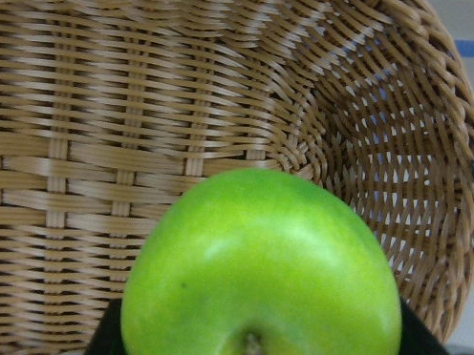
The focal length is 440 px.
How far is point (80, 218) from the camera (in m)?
0.218
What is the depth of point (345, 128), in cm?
24.1
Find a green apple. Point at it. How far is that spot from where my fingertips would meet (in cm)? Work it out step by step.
Where the fingertips would meet: pixel (252, 310), depth ≈ 16.0 cm
Green apple: pixel (261, 280), depth ≈ 12.1 cm
Ahead = object depth − fingertip depth = 12.1 − 16.0 = -3.9 cm
Right of the fingertips ≈ 0.0 cm
Down from the fingertips ≈ -2.2 cm
Straight-line distance = √(ahead² + right² + down²) = √((-3.9)² + 0.0² + (-2.2)²) = 4.5 cm
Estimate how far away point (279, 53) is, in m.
0.230
